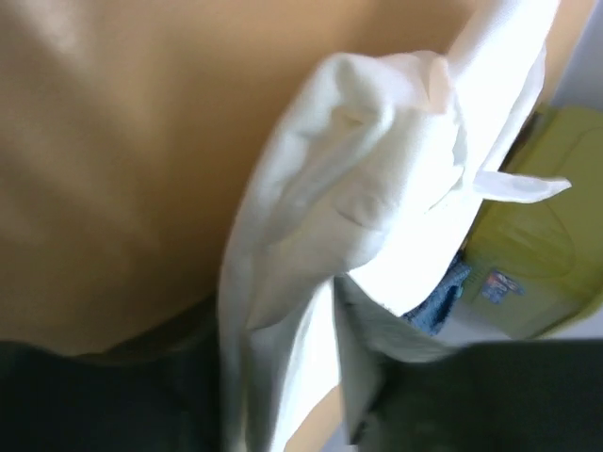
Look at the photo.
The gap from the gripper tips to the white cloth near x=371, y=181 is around 0.06 meters.
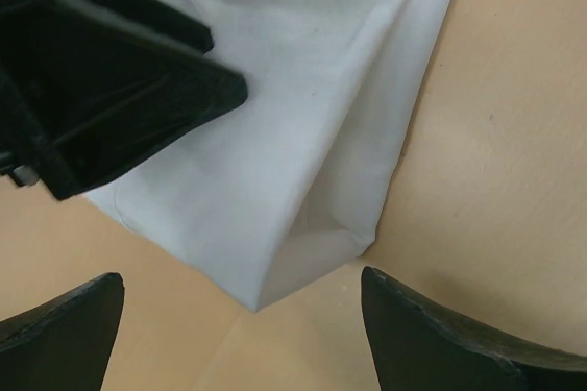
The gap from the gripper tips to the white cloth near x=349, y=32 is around 0.12 meters.
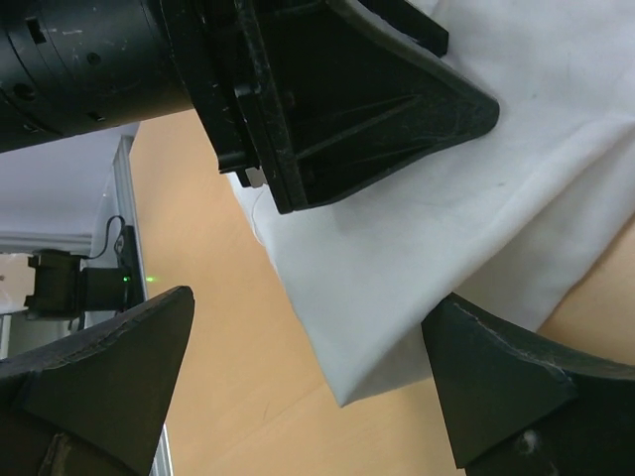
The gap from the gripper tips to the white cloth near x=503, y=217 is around 0.07 meters.
